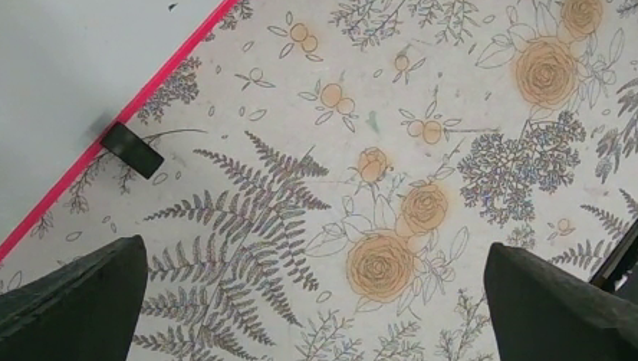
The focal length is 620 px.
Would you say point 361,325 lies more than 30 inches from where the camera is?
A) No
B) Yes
A)
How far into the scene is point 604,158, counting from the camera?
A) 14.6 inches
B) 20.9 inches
A)
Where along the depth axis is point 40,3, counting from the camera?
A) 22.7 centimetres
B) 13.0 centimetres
A)
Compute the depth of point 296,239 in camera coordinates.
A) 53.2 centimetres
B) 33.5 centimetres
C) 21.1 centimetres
B)
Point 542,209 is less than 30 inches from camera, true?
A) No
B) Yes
B)
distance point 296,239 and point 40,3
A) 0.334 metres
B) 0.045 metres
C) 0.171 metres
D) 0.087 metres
C)
